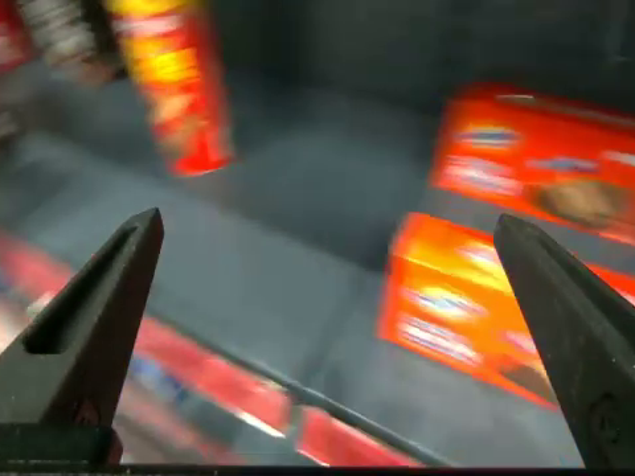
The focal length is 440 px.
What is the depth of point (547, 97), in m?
0.380
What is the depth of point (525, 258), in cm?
10.8
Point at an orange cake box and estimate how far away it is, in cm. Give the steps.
Position in the image: (598, 169)
Endpoints: (563, 222), (590, 106)
Span in the image = sqrt((590 - 563)^2 + (222 - 106)^2) = 119 px
Real span: about 10.3 cm
Distance from the camera = focal length * real span / span in the image = 440 * 10.3 / 119 = 38.1 cm
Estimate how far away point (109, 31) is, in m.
0.576
